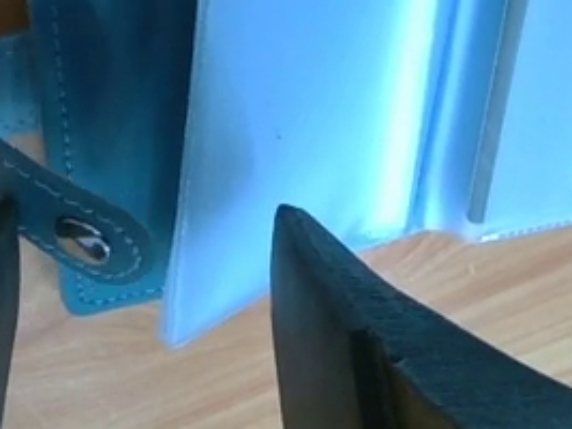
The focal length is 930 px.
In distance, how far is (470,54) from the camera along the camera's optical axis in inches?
6.70

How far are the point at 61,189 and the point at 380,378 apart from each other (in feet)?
0.207

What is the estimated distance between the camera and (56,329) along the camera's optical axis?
0.189 m

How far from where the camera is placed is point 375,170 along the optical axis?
0.178m

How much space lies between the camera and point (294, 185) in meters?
0.165

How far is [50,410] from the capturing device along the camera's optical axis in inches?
7.98

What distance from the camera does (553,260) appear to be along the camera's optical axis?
0.768ft

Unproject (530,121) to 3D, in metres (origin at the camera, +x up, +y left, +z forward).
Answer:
(0.018, -0.045, 0.183)

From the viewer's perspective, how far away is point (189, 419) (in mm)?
221

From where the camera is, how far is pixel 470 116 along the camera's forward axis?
179mm

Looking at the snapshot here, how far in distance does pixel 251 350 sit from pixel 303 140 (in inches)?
2.76

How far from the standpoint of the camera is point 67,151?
0.492ft

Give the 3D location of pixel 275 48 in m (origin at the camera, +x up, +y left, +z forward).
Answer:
(0.026, 0.002, 0.144)

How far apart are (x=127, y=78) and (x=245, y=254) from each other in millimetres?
40

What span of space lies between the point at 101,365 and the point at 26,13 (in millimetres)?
85

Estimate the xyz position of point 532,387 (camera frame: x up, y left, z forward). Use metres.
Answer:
(-0.015, -0.021, 0.086)

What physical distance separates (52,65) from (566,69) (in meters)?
0.096
